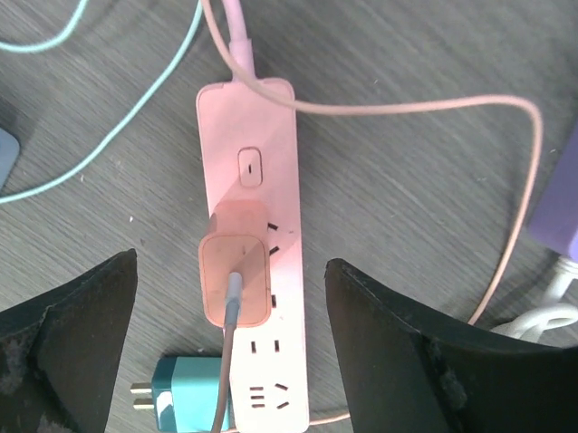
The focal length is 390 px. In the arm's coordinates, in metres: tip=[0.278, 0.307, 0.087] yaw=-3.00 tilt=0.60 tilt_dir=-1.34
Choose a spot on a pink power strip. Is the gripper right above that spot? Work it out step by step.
Pink power strip: pixel (247, 126)
Spot straight below the gripper: (229, 262)
Offset right in the image ≈ 0.005 m
Offset up in the image ≈ 0.049 m
Image right, in the arm's axes = (cos(yaw), sin(yaw)) = (cos(-3.00), sin(-3.00)) = (-0.990, -0.141)
Image up, in the arm's axes = (-sin(yaw), cos(yaw)) = (0.141, -0.990)
Move = offset right × image right + offset up × image up = 0.005 × (-0.990, -0.141) + 0.049 × (0.141, -0.990) = (0.002, -0.049) m
New position = tip + move = (0.278, 0.307) + (0.002, -0.049) = (0.280, 0.258) m
Length of the move = √(0.002² + (-0.049)²) = 0.049 m
Lined up (within 0.02 m)? 0.049 ≥ 0.02, so no
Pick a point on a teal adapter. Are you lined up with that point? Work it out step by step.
Teal adapter: pixel (183, 389)
Spot straight below the gripper: (229, 262)
Offset right in the image ≈ -0.032 m
Offset up in the image ≈ -0.101 m
Image right, in the arm's axes = (cos(yaw), sin(yaw)) = (cos(-3.00), sin(-3.00)) = (-0.990, -0.141)
Image up, in the arm's axes = (-sin(yaw), cos(yaw)) = (0.141, -0.990)
Move = offset right × image right + offset up × image up = -0.032 × (-0.990, -0.141) + (-0.101) × (0.141, -0.990) = (0.017, 0.105) m
New position = tip + move = (0.278, 0.307) + (0.017, 0.105) = (0.295, 0.412) m
Length of the move = √(0.017² + 0.105²) = 0.106 m
Lined up (within 0.02 m)? 0.106 ≥ 0.02, so no
